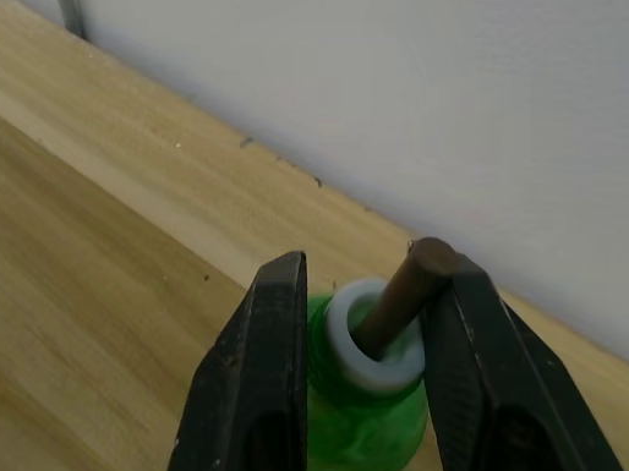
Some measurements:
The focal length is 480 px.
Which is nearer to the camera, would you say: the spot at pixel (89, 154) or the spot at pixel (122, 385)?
the spot at pixel (122, 385)
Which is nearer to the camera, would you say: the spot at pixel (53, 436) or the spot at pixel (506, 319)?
the spot at pixel (506, 319)
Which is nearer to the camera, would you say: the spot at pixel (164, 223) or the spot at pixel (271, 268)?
the spot at pixel (271, 268)
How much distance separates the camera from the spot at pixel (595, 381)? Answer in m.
about 0.139 metres
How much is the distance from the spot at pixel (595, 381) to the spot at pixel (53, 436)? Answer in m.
about 0.143 metres
